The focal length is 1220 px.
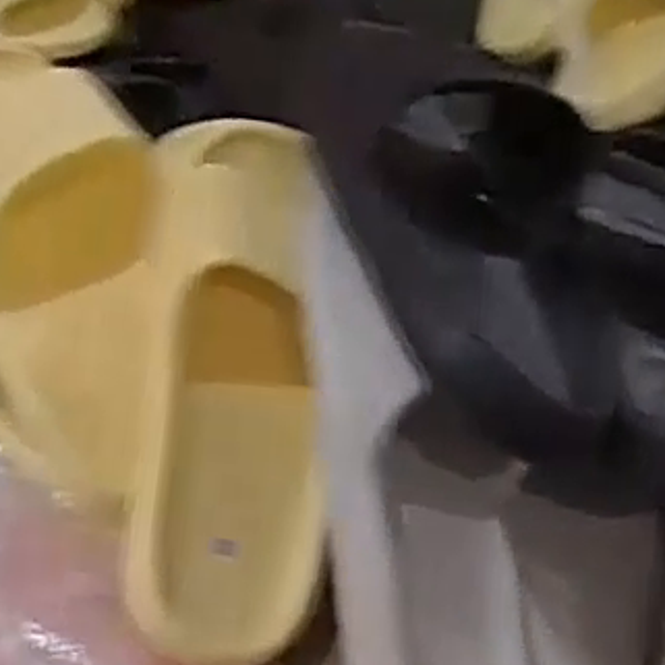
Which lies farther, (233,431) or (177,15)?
(177,15)

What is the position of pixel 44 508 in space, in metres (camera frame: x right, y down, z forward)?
(-0.118, 0.072, 0.492)

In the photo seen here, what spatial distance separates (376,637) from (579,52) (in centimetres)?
56.6

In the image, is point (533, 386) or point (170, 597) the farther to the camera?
point (170, 597)

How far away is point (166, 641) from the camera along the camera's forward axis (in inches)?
18.32

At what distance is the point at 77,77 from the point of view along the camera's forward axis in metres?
0.603

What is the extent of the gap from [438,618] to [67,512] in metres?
0.154

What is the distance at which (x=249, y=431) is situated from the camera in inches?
19.33

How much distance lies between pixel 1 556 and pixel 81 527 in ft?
0.113

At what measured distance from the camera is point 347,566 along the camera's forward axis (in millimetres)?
443

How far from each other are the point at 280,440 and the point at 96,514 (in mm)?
81

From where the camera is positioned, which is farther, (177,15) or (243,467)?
(177,15)

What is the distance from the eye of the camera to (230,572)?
481 mm

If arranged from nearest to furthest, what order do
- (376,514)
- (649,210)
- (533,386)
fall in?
(533,386), (376,514), (649,210)

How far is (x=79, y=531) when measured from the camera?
0.488 meters

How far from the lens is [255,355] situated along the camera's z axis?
1.611ft

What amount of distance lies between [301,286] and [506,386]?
0.117m

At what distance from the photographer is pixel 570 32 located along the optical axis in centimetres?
89.6

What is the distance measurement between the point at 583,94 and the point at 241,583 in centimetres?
51.7

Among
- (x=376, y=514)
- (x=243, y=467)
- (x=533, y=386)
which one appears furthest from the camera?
(x=243, y=467)

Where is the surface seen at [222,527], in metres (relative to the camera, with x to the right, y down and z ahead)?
(-0.044, 0.078, 0.484)

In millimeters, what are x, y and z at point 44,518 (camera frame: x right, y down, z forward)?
(-117, 76, 490)

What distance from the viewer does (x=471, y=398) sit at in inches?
16.07
